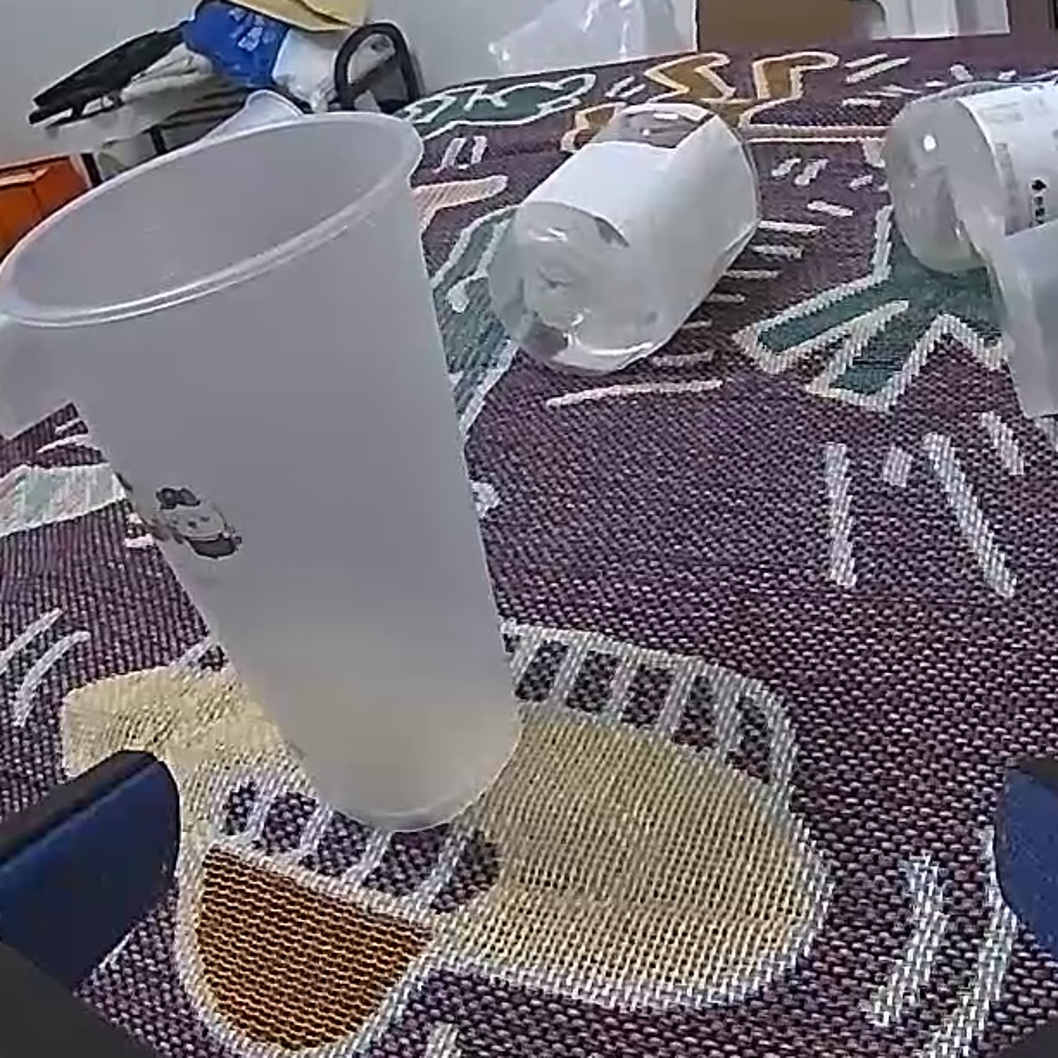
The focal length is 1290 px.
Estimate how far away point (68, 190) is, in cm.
243.3
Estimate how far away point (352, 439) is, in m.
0.237
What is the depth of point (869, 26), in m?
1.800
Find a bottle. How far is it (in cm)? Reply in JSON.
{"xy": [611, 252], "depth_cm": 42.6}
